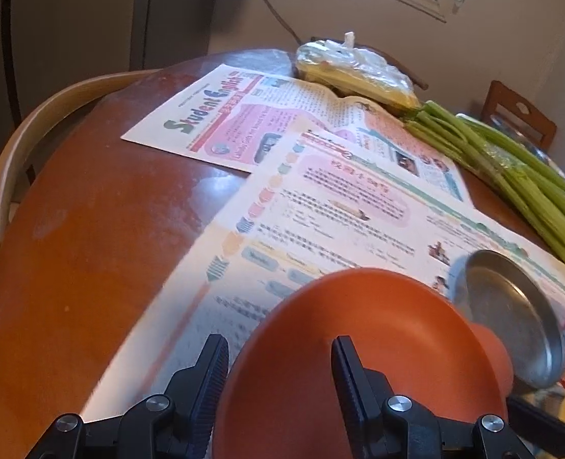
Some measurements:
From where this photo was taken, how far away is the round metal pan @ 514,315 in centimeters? I'd say 22.3 centimetres.
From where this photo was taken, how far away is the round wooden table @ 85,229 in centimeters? I'd say 17.8 centimetres.
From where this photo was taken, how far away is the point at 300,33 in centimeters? I'd say 113.3 centimetres.
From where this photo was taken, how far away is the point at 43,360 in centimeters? I'd say 11.5 centimetres.
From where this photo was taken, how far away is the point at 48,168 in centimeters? I'd say 20.8 centimetres.
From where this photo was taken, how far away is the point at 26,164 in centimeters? I'd say 29.2 centimetres.
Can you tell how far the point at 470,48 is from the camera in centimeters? 103.4 centimetres, roughly.
